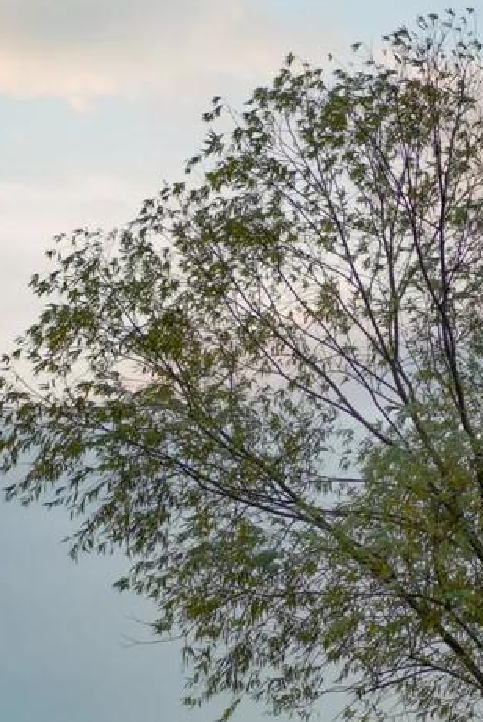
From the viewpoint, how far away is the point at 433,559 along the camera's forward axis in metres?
13.7

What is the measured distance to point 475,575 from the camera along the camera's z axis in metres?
14.1

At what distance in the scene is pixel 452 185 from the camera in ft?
50.9

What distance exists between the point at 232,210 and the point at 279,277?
75cm

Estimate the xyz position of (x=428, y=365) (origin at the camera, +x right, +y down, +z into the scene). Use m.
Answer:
(1.66, 0.04, 15.16)

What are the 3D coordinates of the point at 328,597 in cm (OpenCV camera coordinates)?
(72, 198, 1421)

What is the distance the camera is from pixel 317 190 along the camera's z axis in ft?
51.2

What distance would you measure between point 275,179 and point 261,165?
18 cm

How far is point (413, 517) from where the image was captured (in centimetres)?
1398

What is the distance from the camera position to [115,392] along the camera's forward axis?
1532 cm

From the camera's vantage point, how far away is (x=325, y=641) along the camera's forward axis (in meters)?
14.3

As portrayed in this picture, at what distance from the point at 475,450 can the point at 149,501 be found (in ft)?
9.76

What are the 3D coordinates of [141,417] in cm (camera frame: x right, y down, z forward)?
(-87, 49, 1502)

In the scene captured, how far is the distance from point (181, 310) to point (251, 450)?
1457 millimetres

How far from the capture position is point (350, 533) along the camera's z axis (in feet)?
46.5

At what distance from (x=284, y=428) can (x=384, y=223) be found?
6.83ft

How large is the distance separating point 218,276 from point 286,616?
3121mm

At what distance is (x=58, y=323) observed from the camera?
15.4 metres
